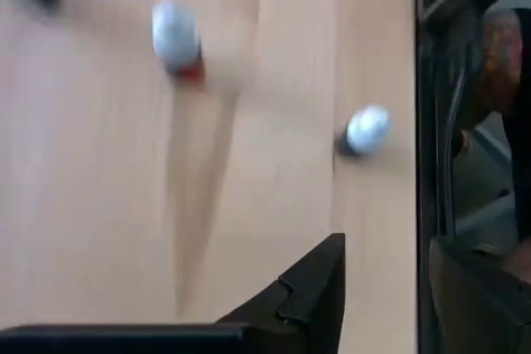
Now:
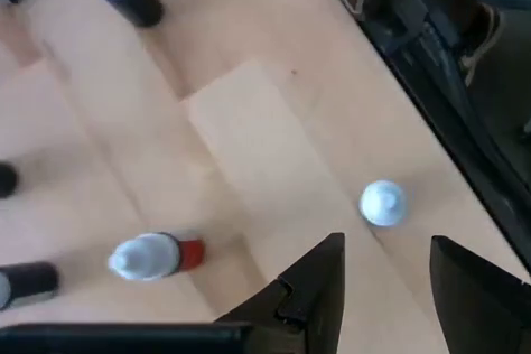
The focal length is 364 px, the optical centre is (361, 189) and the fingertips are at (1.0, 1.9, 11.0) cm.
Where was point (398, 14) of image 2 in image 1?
[448, 35]
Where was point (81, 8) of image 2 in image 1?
out of view
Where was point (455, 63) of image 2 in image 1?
[466, 89]
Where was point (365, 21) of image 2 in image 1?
[422, 25]
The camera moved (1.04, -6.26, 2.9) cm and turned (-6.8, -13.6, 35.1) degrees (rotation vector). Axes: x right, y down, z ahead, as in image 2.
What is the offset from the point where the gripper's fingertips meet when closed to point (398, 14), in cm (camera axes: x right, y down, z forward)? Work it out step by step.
Match in image 1: (448, 35)
Lens distortion: small
Corrected for the turn = (448, 35) rotated by (6.8, 13.6, -35.1) degrees = (414, -80)
Disparity in y = -80 - 14 = -94 px
Pixels from centre = -80 - 189 = -269 px
Depth = (focal length · move down - pixels from centre · move ahead) / disparity = (364 · (-6.26) - (-269) · 2.9) / (-94) = (-2278.64 - (-780.1)) / (-94) = -1498.54 / (-94) = 15.9 cm
Right of the camera = (x - centre x) · depth / focal length = (398 - 361) · 15.9 / 364 = 1.6 cm
Down from the camera = (y - centre y) · depth / focal length = (14 - 189) · 15.9 / 364 = -7.6 cm
Offset = (right, down, depth) - fingertips = (1.6, -7.6, 15.9) - (1.0, 1.9, 11.0) = (0.6, -9.5, 4.9) cm
Is that point where the fingertips would close? no
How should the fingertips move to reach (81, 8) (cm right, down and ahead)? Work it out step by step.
Match in image 1: out of view, so can't triangulate
Depth ≈ 17.9 cm
Right of the camera ≈ -14.0 cm
Down from the camera ≈ -9.1 cm
Offset = (right, down, depth) - fingertips = (-14.0, -9.1, 17.9) - (1.0, 1.9, 11.0) = (-15.0, -11.0, 6.9) cm
Is that point where the fingertips would close? no
